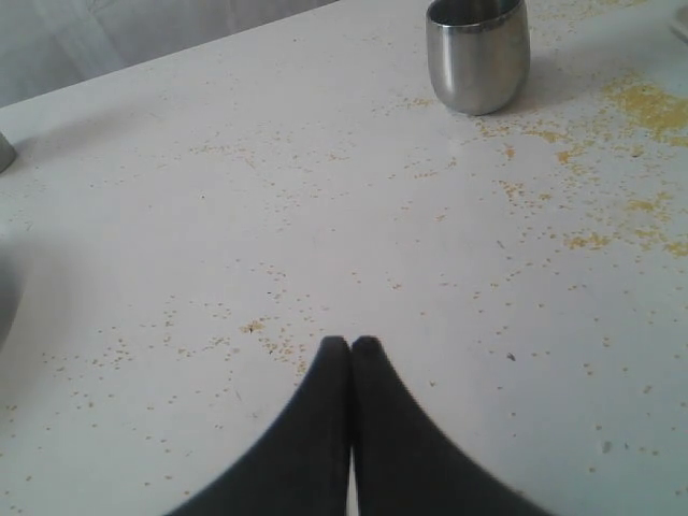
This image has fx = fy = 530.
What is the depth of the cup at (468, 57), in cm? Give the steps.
True size ~ 7.1 cm
Opposite edges: (428, 57), (529, 57)
Size in pixels = 529 - 428 = 101 px
Depth = focal length * true size / size in pixels = 530 * 7.1 / 101 = 37.3 cm
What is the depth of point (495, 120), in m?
0.398
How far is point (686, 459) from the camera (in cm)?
20.4
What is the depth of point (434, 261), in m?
0.311
